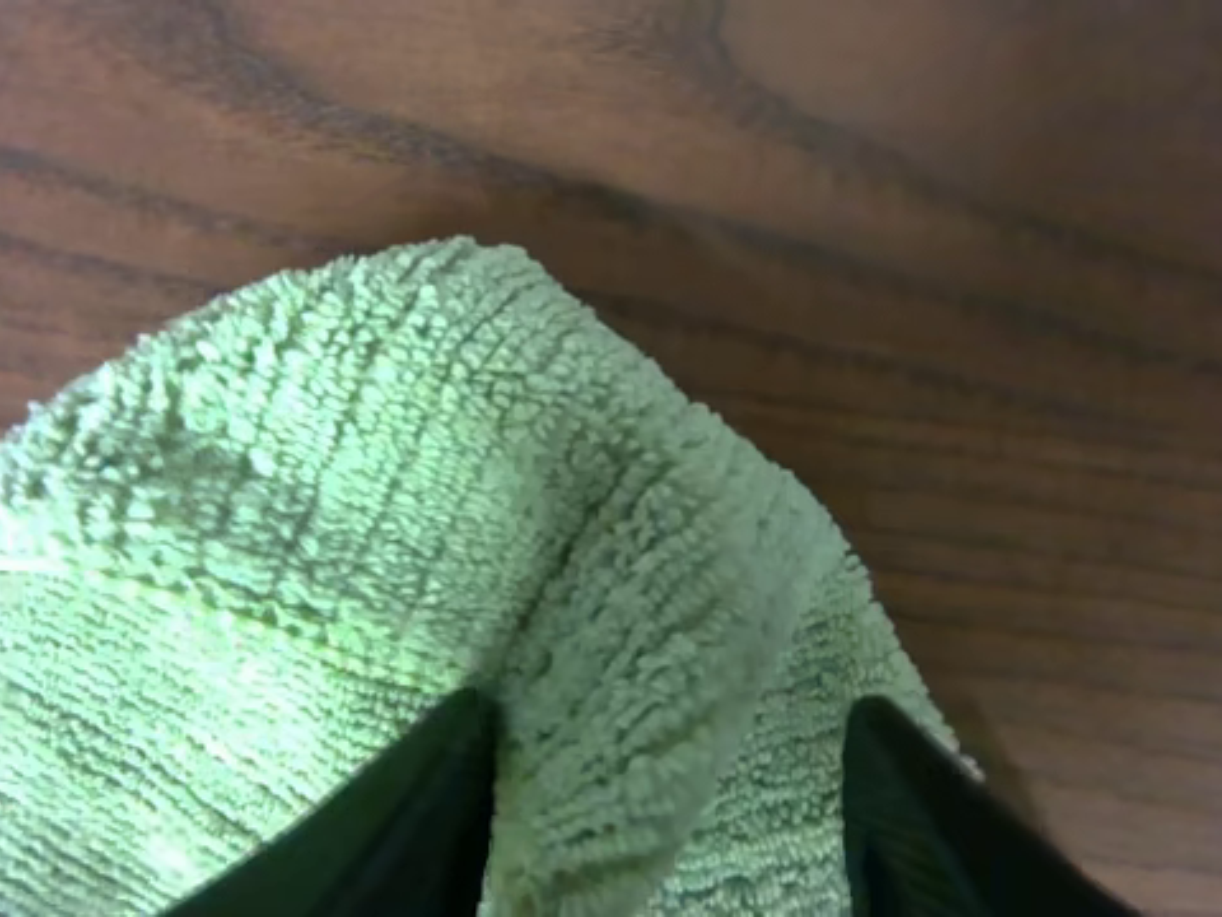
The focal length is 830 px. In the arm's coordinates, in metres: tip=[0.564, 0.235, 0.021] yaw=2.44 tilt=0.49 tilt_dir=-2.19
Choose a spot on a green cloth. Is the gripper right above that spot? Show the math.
Green cloth: pixel (383, 497)
Going straight down, the gripper lands at: (665, 758)
Offset right in the image ≈ -0.033 m
Offset up in the image ≈ 0.030 m
Image right, in the arm's axes = (cos(yaw), sin(yaw)) = (cos(2.44), sin(2.44)) = (-0.764, 0.645)
Image up, in the arm's axes = (-sin(yaw), cos(yaw)) = (-0.645, -0.764)
Move = offset right · image right + offset up · image up = -0.033 · (-0.764, 0.645) + 0.030 · (-0.645, -0.764) = (0.006, -0.044) m
Target = tip + move = (0.564, 0.235) + (0.006, -0.044) = (0.570, 0.191) m
Length of the move = √(0.006² + (-0.044)²) = 0.044 m
Lined up (within 0.02 m)? 0.044 ≥ 0.02, so no
